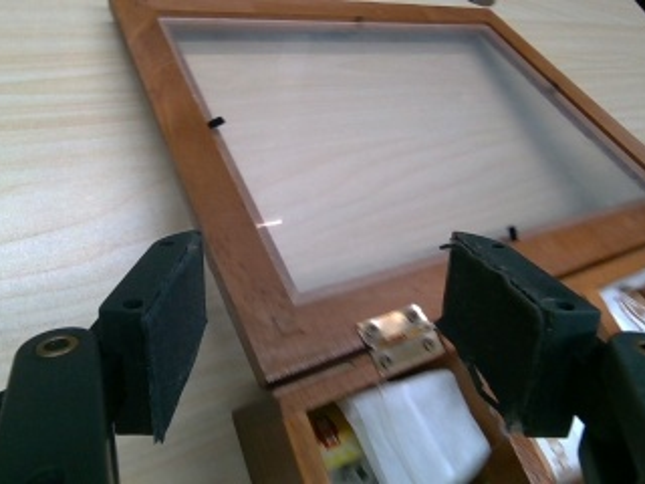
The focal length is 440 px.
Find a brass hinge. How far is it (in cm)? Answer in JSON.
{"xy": [398, 337], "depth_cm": 12.9}
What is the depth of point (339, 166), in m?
0.22
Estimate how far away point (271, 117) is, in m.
0.22
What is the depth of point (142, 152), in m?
0.19
